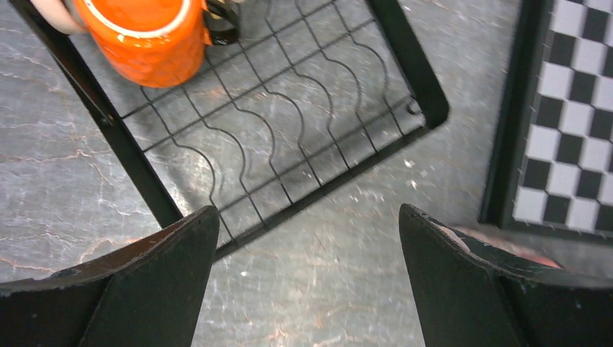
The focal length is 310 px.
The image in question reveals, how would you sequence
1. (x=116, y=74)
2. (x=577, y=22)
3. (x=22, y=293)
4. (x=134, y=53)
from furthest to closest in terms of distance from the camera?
1. (x=577, y=22)
2. (x=116, y=74)
3. (x=134, y=53)
4. (x=22, y=293)

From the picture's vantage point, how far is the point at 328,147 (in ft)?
1.161

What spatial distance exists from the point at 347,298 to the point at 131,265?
325 mm

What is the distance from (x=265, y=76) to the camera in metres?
0.340

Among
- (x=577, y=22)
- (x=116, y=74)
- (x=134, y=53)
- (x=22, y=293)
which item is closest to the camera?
(x=22, y=293)

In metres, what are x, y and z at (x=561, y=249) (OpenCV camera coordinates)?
(0.328, 0.098, 0.405)

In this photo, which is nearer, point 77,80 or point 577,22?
point 77,80

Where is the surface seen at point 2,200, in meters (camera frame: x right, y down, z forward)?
(-0.310, 0.026, 0.311)

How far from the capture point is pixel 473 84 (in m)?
0.374

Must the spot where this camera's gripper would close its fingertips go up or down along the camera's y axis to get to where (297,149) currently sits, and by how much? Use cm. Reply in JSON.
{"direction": "up", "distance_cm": 4.7}

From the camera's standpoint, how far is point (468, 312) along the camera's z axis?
8.4 cm

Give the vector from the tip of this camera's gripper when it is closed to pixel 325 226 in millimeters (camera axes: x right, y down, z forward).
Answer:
(18, 41, 210)

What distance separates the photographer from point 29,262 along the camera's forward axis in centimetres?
31.8

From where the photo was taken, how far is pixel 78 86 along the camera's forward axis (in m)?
0.248

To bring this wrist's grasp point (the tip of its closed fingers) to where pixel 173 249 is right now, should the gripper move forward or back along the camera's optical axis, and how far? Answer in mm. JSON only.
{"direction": "back", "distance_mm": 49}

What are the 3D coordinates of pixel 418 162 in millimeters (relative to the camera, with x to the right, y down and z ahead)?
(128, -14, 370)

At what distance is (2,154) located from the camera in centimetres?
30.9

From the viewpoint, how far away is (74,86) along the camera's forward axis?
0.809 feet

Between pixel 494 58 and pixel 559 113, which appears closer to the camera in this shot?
pixel 559 113

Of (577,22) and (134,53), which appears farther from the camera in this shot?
(577,22)

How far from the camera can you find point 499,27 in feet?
1.229

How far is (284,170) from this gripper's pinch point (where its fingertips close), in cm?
19.1

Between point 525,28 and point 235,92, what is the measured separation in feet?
1.130

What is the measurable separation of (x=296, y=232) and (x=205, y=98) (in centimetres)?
17.7

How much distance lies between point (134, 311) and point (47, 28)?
271mm

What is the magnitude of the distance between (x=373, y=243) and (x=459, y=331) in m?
0.283

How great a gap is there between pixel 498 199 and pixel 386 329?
204 mm
